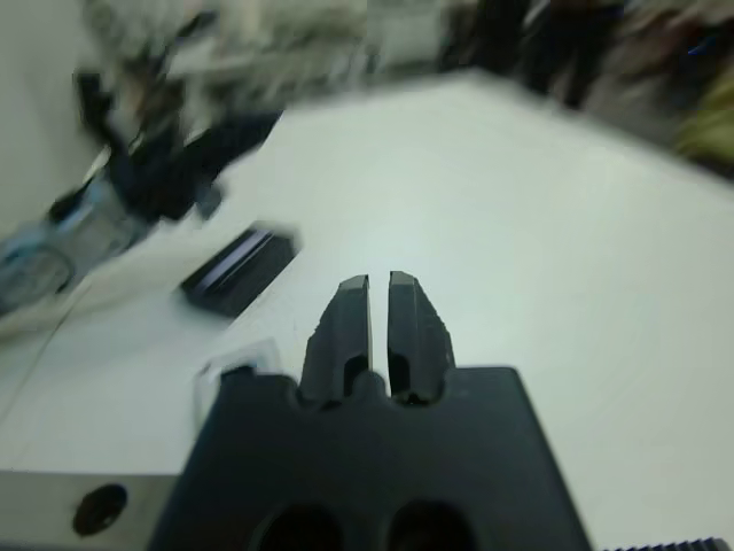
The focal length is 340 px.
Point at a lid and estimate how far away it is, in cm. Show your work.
Position in the image: (237, 269)
Endpoints: (201, 307), (288, 232)
Size in the image = sqrt((288 - 201)^2 + (307 - 232)^2) = 115 px
True size ≈ 11.6 cm
Distance = focal length * true size / size in the image = 340 * 11.6 / 115 = 34.3 cm
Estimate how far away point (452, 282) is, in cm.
32.1
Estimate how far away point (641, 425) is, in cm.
21.1
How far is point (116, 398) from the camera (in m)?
0.251
